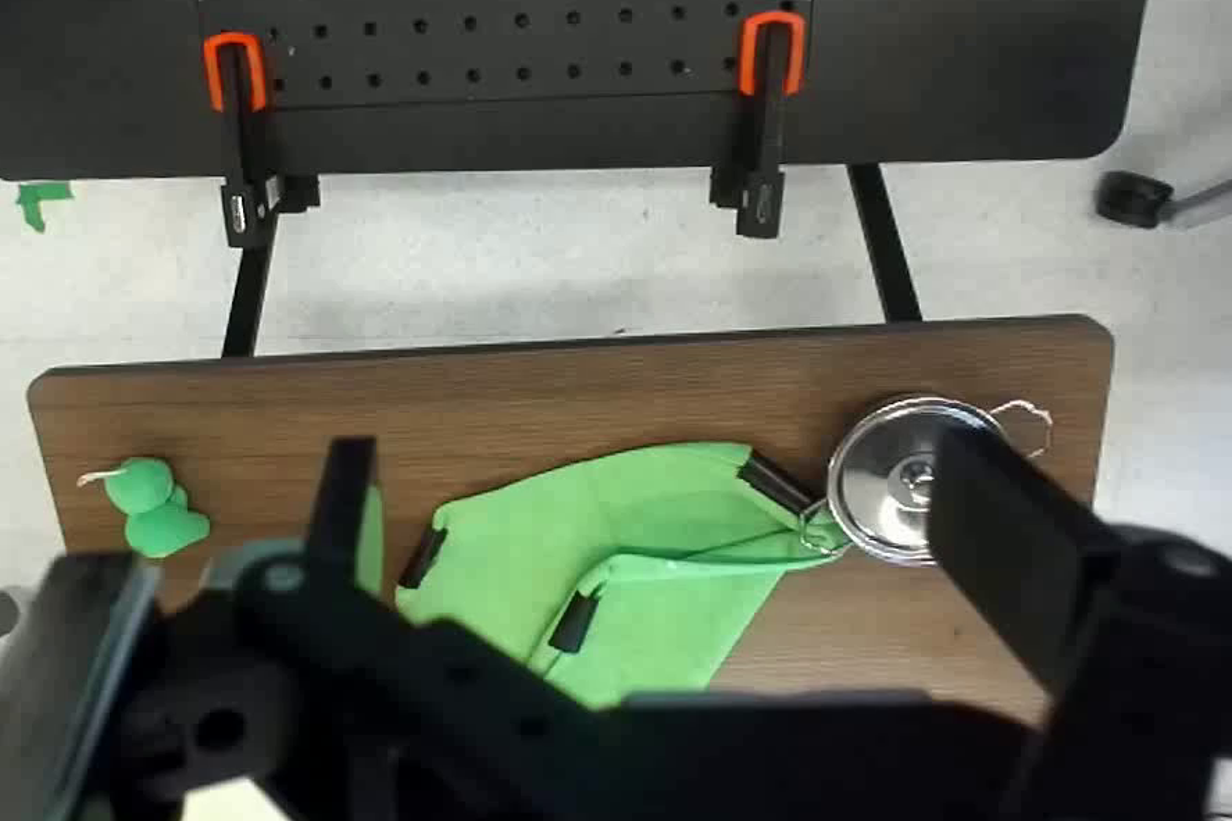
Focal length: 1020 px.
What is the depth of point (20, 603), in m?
1.439
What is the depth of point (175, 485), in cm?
61.3
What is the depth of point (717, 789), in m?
0.077
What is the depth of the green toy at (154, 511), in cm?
62.0
